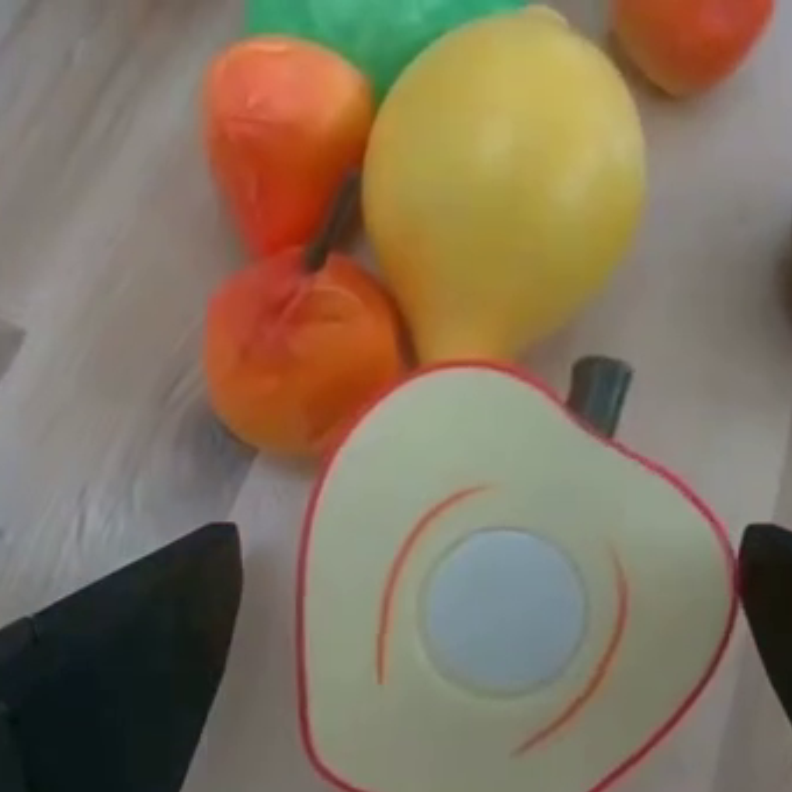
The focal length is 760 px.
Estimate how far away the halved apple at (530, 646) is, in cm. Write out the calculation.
True size ≈ 5.2 cm
Edge pixels: (312, 500), (662, 735)
Apparent size = √((662 − 312)² + (735 − 500)²) = 422 px
Depth = focal length × true size / apparent size = 760 × 5.2 / 422 = 9.4 cm
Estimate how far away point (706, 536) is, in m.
0.095
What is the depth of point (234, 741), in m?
0.111
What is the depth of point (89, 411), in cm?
12.2
